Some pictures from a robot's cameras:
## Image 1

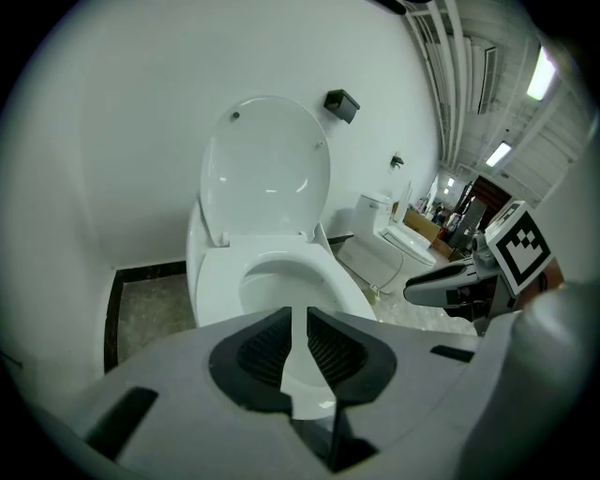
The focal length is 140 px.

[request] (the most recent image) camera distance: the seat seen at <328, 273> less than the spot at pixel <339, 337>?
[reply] no
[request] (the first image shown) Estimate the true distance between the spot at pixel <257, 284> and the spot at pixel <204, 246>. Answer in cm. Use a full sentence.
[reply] Taking depth into account, the spot at pixel <257, 284> and the spot at pixel <204, 246> are 18.9 cm apart.
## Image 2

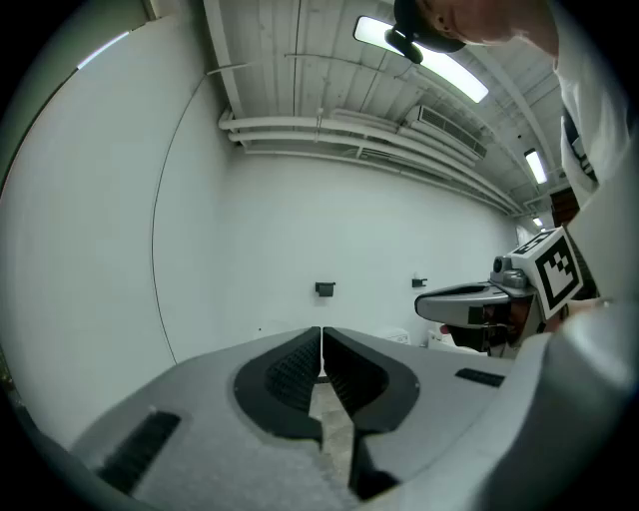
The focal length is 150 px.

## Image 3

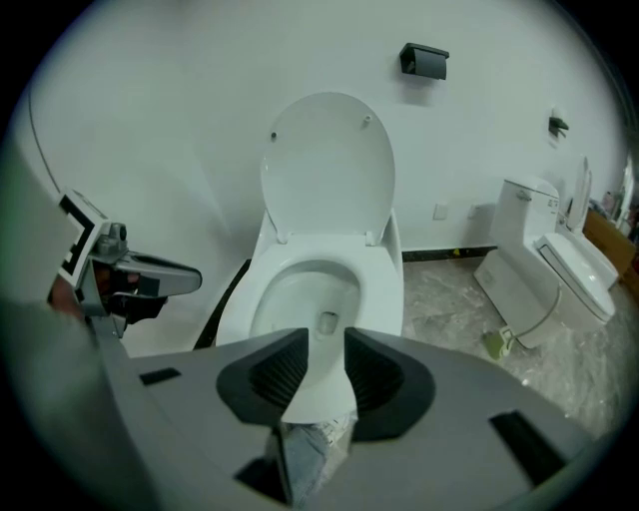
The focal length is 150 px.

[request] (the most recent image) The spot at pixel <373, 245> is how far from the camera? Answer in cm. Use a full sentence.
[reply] The z-distance from the camera to the spot at pixel <373, 245> is 38.4 cm.
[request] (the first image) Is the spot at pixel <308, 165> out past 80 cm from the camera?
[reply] no
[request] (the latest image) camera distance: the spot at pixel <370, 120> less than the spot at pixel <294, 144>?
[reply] yes
